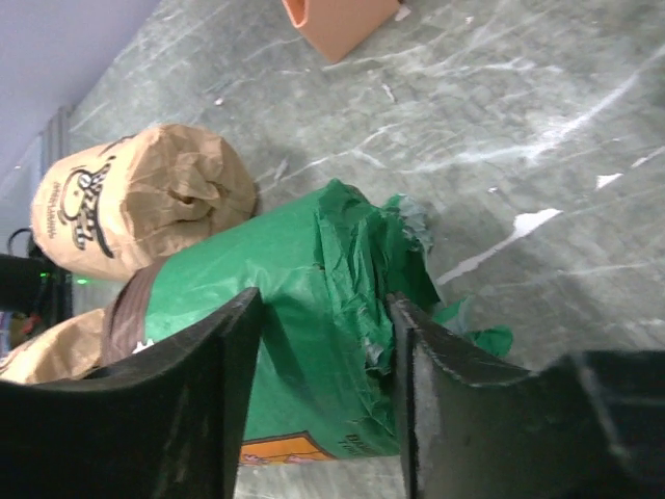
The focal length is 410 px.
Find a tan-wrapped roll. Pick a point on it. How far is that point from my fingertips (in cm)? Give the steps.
Where the fingertips would meet: pixel (331, 292), depth ≈ 14.9 cm
Tan-wrapped roll: pixel (118, 205), depth ≈ 23.3 cm
Ahead = object depth − fingertip depth = 23.3 − 14.9 = 8.4 cm
Right of the fingertips ≈ -12.4 cm
Down from the fingertips ≈ -4.0 cm
Total distance = √(ahead² + right² + down²) = √(8.4² + (-12.4)² + (-4.0)²) = 15.5 cm
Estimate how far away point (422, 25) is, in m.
0.27
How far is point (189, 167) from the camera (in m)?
0.25
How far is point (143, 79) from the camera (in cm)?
48.4
